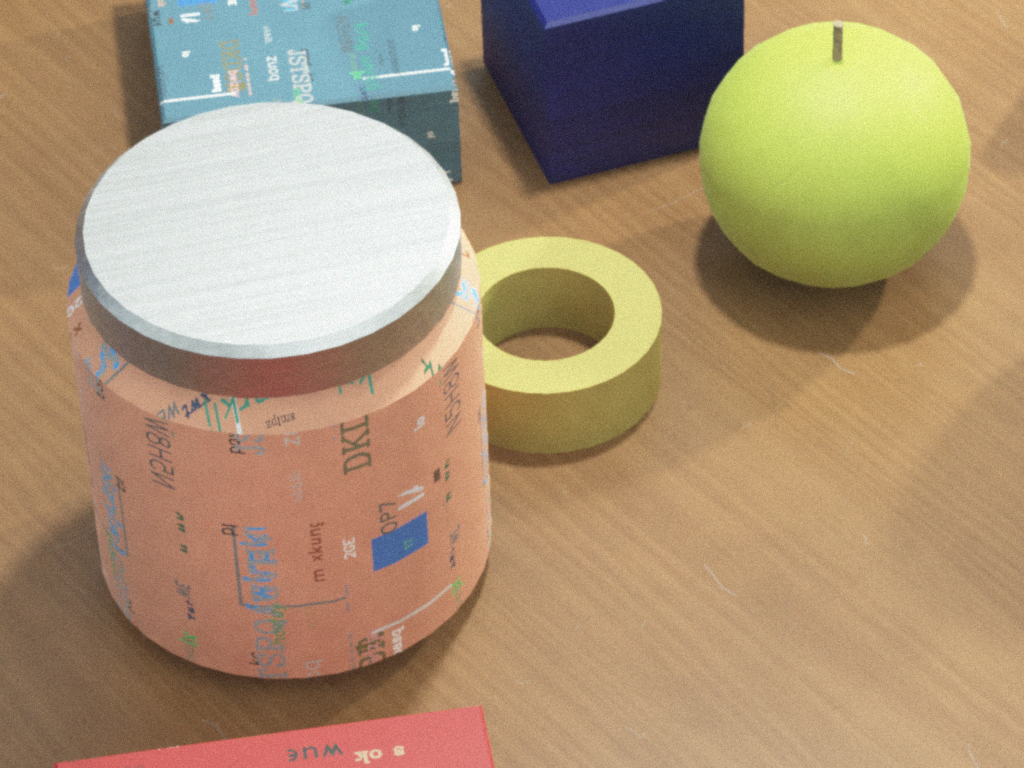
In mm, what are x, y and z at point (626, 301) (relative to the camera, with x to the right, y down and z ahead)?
(26, -19, 986)

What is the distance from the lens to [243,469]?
0.877 meters

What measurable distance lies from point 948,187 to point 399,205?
159mm

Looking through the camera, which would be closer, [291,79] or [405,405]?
[405,405]

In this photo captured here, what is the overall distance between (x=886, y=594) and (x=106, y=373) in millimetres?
184

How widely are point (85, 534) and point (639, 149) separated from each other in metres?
0.178

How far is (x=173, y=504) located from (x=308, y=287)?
57mm

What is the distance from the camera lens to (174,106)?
102.4 centimetres

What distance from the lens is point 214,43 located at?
3.414ft

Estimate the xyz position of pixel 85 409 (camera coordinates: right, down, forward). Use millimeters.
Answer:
(-90, 5, 902)

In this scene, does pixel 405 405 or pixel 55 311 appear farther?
pixel 55 311

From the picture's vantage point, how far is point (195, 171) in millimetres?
900

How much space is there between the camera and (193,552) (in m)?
0.899

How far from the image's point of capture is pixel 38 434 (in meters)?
0.987

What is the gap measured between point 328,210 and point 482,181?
161 millimetres

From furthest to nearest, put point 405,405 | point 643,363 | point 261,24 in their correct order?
point 261,24
point 643,363
point 405,405

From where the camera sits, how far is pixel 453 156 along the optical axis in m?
1.040

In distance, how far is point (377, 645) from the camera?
920 mm

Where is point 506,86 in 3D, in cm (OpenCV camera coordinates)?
(-0.1, -7.4, 106.2)

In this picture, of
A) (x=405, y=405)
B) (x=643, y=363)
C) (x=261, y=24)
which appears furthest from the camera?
(x=261, y=24)

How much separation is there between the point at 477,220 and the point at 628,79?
0.050 metres

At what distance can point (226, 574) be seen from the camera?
900mm
